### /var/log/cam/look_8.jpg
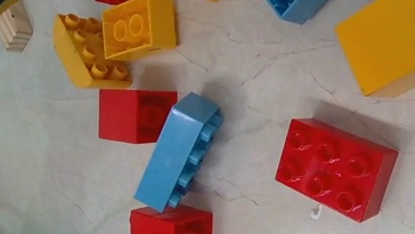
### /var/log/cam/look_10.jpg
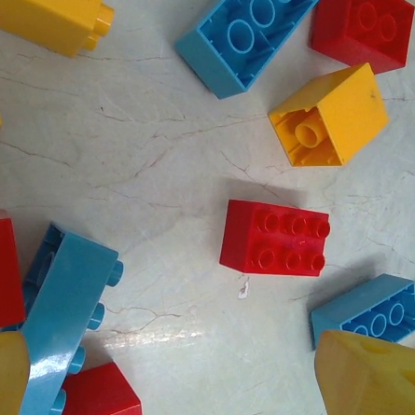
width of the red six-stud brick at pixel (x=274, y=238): 3.1 cm.
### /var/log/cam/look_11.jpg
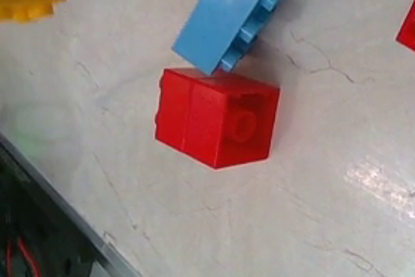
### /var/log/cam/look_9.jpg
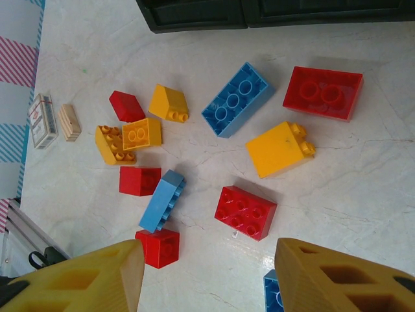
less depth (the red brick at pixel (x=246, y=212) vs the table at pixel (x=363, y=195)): The table.
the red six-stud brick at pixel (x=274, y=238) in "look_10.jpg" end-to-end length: 5.1 cm.
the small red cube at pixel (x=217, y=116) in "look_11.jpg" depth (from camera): 22.4 cm.
